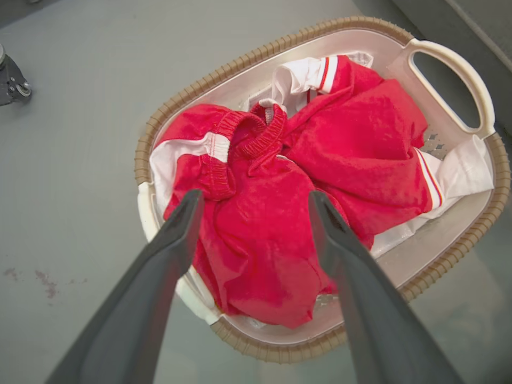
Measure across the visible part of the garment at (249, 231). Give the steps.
Real size ~ 19.9 cm
Edges: (200, 105), (287, 326)
Apparent size = sqrt((287 - 200)**2 + (326 - 105)**2) = 238 px
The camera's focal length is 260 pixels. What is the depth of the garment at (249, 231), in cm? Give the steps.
Depth = focal length * real size / apparent size = 260 * 19.9 / 238 = 21.7 cm
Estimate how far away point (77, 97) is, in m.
0.39
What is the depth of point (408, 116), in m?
0.23
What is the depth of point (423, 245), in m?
0.24
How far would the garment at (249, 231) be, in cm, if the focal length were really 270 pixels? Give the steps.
Depth = focal length * real size / apparent size = 270 * 19.9 / 238 = 22.6 cm
